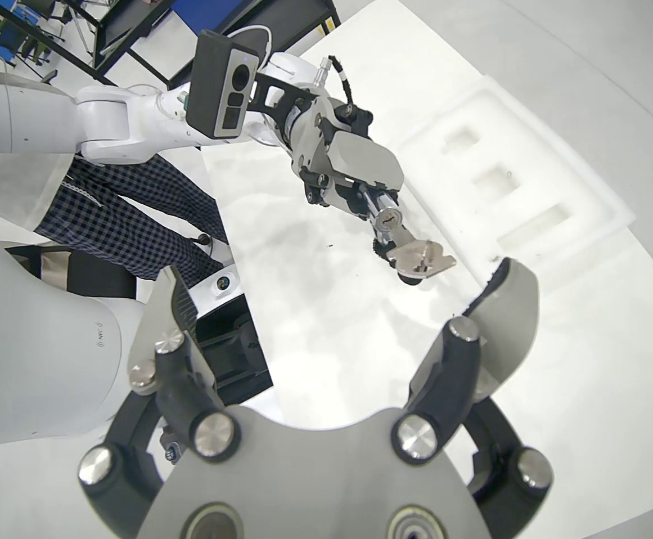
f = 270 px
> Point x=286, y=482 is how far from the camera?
5.4 cm
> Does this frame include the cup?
no
